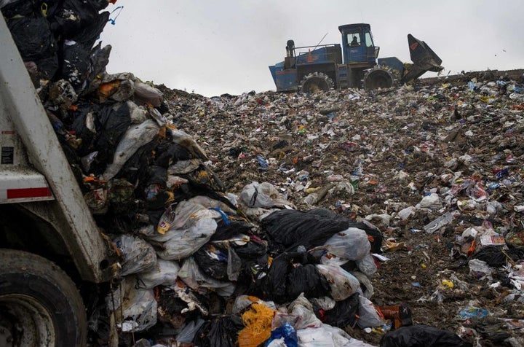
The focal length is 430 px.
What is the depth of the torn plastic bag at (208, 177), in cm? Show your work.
Endpoints: (185, 174), (224, 186)
Real size ~ 35.1 cm
Size in the image = sqrt((224 - 185)**2 + (186 - 174)**2) = 41 px
Distance = focal length * real size / size in the image = 430 * 35.1 / 41 = 368.1 cm
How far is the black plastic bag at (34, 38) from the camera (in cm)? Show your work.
Endpoints: (23, 16), (38, 59)
Real size ~ 28.4 cm
Size in the image = sqrt((38 - 23)**2 + (59 - 16)**2) = 46 px
Distance = focal length * real size / size in the image = 430 * 28.4 / 46 = 265.5 cm
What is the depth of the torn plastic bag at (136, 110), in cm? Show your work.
Endpoints: (132, 101), (132, 123)
Real size ~ 16.0 cm
Size in the image = 123 - 101 = 22 px
Distance = focal length * real size / size in the image = 430 * 16.0 / 22 = 312.7 cm
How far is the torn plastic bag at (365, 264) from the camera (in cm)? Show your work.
Endpoints: (362, 257), (373, 274)
Real size ~ 18.4 cm
Size in the image = sqrt((373 - 362)**2 + (274 - 257)**2) = 20 px
Distance = focal length * real size / size in the image = 430 * 18.4 / 20 = 395.6 cm
